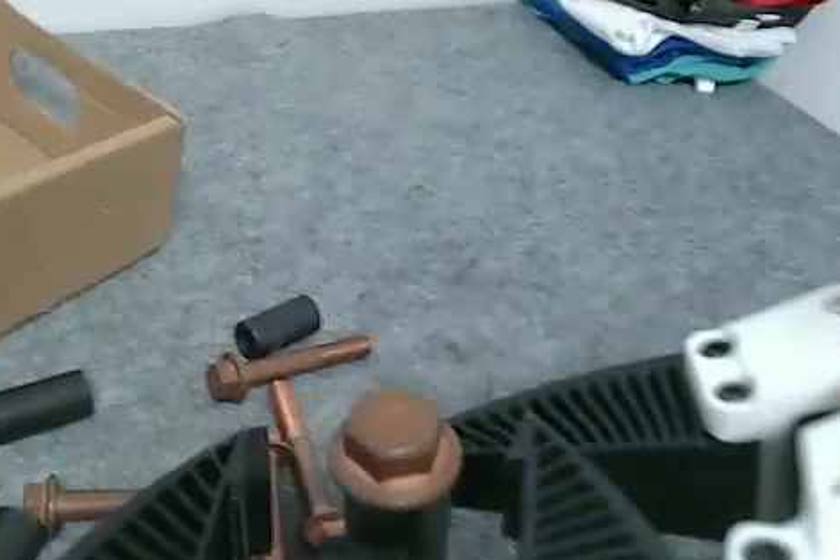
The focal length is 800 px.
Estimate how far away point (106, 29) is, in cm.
50.8
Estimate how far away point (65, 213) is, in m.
0.30
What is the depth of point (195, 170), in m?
0.42
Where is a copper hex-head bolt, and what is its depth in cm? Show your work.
Pixel: (396, 455)
Opposite edges: (341, 429), (457, 475)
Size in pixels = √((457 - 341)² + (475 - 429)²) = 125 px
Actual size ≈ 2.0 cm
Depth = focal length · actual size / size in pixels = 800 · 2.0 / 125 = 12.8 cm
